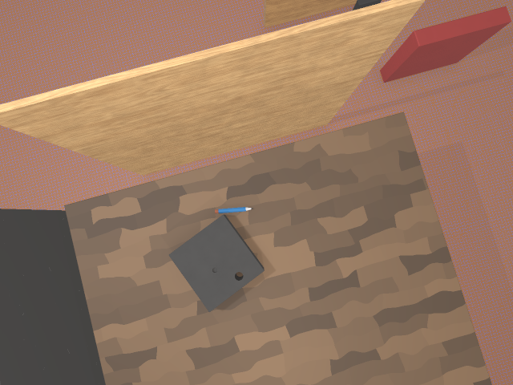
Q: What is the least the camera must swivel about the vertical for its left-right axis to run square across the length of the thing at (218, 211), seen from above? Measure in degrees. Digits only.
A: 84
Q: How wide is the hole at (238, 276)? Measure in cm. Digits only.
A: 2.5
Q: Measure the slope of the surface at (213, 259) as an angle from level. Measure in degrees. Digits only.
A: 0
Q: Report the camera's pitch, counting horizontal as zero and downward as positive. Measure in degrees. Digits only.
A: 86
